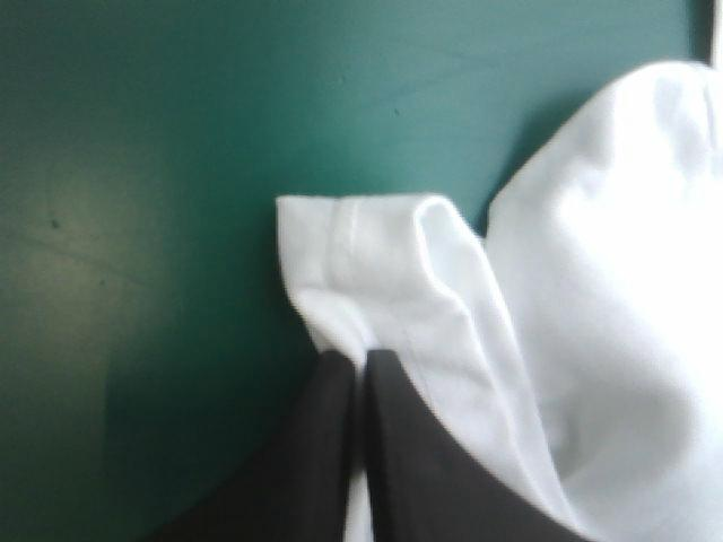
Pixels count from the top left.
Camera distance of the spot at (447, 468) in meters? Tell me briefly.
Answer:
The depth is 0.074 m.
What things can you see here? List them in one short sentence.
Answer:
I can see white fabric with a stitched edge, a dark green surface, and two dark gripper fingers.
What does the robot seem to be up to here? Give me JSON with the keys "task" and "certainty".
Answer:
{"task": "handling a piece of white cloth, perhaps to fold or straighten it", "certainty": "moderate"}
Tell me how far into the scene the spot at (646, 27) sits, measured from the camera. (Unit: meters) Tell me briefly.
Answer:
That's 0.115 m.
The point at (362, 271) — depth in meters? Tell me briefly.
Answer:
0.112 m, roughly.
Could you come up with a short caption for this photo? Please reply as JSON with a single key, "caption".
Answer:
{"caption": "Dark gripper tips at the edge of a folded white cloth on a green surface"}
